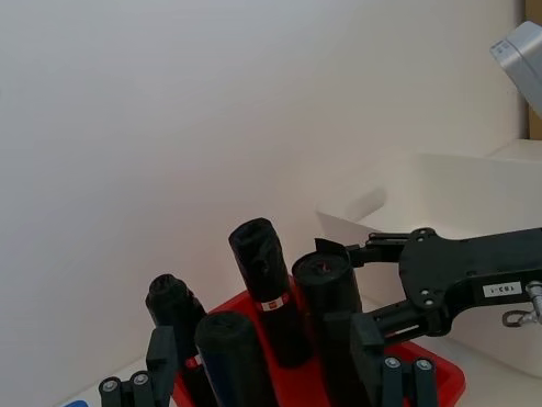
<question>I'd like to know how much farther the spot at <247, 306> is than the spot at <431, 238> from where the camera is. (in inches)</question>
<answer>The gap is 6.7 inches.</answer>
<question>Give the 3D distance separating the spot at <34, 399> and the spot at <143, 309>. (in inches)</question>
<answer>Just about 5.9 inches.</answer>
<question>Report the depth value at the spot at <34, 399>. (in inches)</question>
<answer>Approximately 18.6 inches.</answer>
<question>Can you tell me which is farther away, the spot at <143, 309> or the spot at <184, 362>?</question>
<answer>The spot at <143, 309> lies farther out.</answer>
<question>I'd like the distance from the camera to the spot at <128, 222>. (in inches)</question>
<answer>About 19.4 inches from the camera.</answer>
